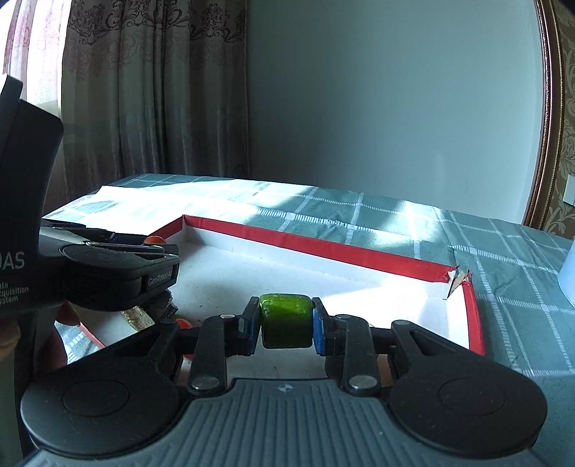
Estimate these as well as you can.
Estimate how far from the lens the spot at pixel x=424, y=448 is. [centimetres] 3.3 cm
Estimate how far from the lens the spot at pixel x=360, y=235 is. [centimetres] 34.6 cm
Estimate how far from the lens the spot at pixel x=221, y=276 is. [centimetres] 26.1 cm
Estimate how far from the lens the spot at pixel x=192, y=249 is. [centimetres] 30.8 cm
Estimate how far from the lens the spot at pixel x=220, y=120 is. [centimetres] 109.4 cm
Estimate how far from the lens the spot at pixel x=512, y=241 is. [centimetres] 34.1 cm
